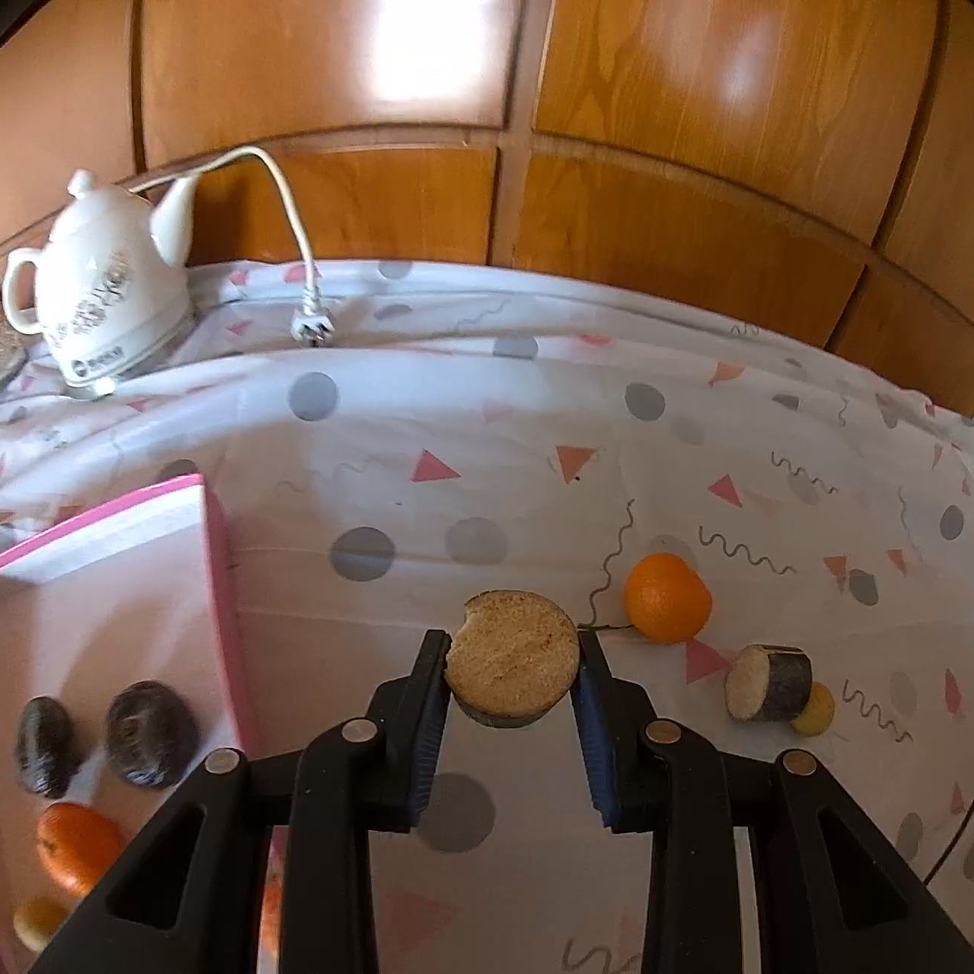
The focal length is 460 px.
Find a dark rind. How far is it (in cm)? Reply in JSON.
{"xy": [513, 656], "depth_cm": 10.1}
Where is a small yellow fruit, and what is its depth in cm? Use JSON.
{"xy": [816, 708], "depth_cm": 16.2}
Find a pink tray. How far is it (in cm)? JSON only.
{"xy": [216, 568], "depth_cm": 16.2}
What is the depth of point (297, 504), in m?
0.216
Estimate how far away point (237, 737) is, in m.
0.118
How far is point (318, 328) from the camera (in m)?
0.296
